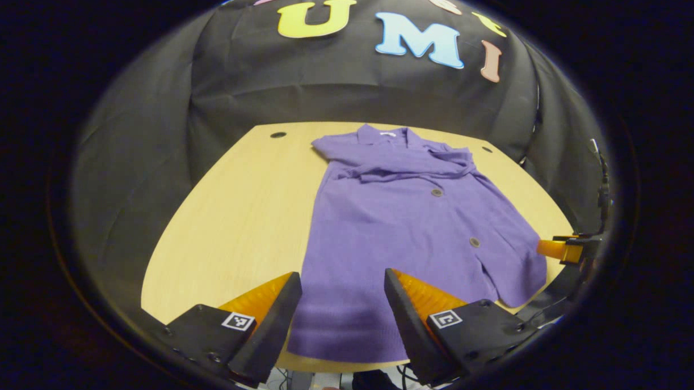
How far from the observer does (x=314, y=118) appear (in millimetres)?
710

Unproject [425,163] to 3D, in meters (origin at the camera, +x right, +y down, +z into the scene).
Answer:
(0.186, -0.085, 0.396)

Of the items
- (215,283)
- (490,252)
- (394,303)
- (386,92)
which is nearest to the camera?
(394,303)

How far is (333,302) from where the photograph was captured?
0.18 m

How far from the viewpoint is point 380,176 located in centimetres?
36.4

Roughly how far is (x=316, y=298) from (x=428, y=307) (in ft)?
0.48

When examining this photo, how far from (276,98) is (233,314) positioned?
32.60 inches

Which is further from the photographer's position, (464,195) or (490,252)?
(464,195)

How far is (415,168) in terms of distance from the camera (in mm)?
372

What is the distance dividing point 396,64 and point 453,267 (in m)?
0.79

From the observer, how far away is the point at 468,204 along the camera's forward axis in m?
0.32

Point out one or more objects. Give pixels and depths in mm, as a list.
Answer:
- purple shirt [411,227]: 271 mm
- wooden table [235,216]: 283 mm

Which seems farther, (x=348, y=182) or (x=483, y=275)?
(x=348, y=182)

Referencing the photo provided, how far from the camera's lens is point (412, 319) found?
7.0cm

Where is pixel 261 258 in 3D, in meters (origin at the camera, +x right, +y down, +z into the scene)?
(-0.121, 0.102, 0.224)

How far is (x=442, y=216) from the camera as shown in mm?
291

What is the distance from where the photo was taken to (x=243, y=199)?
0.32 meters

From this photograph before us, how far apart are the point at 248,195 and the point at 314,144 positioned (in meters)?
0.24
